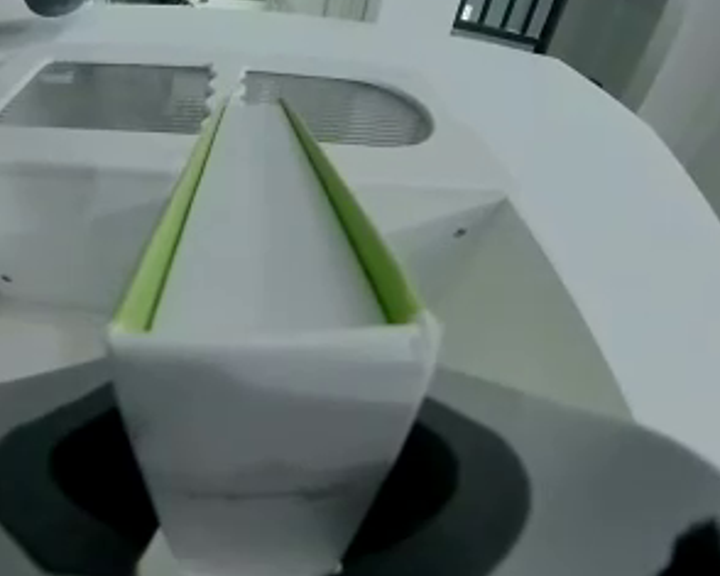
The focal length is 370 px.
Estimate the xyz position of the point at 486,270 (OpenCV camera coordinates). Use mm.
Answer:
(147, -16, 450)

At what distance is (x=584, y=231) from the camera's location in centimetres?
85.7

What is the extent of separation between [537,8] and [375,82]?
232.9cm

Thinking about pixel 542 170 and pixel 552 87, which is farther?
pixel 552 87

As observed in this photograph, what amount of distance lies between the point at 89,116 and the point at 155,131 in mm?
83

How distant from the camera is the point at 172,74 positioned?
1.226ft

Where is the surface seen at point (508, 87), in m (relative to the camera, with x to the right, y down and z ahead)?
(0.662, -0.782, 1.408)

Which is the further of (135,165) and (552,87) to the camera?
(552,87)

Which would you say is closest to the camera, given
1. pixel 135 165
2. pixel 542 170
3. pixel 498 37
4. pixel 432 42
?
pixel 135 165

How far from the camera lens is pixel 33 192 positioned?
247 millimetres

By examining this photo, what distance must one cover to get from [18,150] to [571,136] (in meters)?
1.54

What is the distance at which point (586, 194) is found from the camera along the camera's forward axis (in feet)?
3.22

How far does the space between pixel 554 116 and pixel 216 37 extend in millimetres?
1332

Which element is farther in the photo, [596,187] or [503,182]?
[596,187]

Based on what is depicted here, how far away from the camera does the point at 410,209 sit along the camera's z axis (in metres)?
0.38

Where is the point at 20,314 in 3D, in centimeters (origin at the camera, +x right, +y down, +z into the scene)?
(-43.5, 7.0, 37.6)

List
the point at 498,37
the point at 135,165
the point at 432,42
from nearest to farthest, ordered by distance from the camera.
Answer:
the point at 135,165 → the point at 432,42 → the point at 498,37

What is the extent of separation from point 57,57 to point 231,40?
2.958 feet

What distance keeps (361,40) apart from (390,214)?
1365 millimetres

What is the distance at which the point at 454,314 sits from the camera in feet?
1.69

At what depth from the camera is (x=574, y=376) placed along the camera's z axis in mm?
343

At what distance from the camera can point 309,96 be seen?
16.59 inches

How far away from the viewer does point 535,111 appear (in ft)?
4.25
